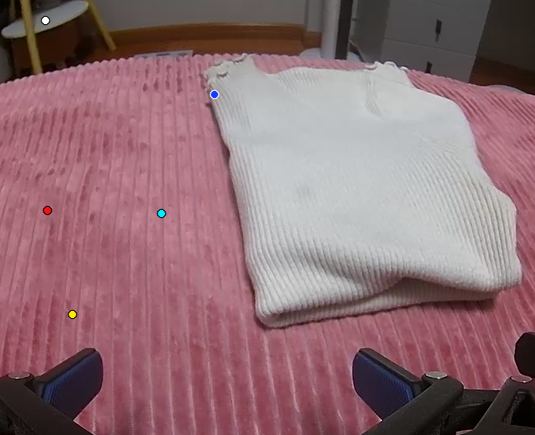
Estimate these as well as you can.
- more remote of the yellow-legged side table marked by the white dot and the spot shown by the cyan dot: the yellow-legged side table marked by the white dot
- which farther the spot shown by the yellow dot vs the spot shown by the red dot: the spot shown by the red dot
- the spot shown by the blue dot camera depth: 377 millimeters
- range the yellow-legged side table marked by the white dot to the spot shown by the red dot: 1460 millimeters
